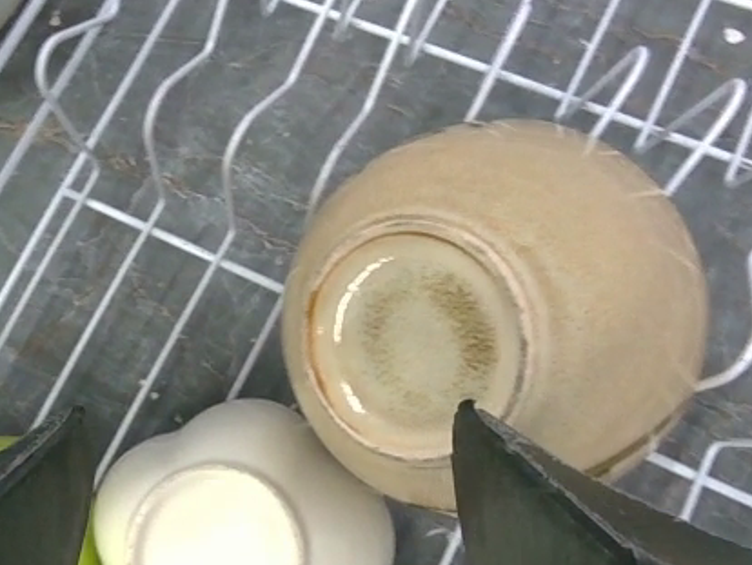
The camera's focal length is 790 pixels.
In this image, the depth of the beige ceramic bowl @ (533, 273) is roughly 0.17 metres.
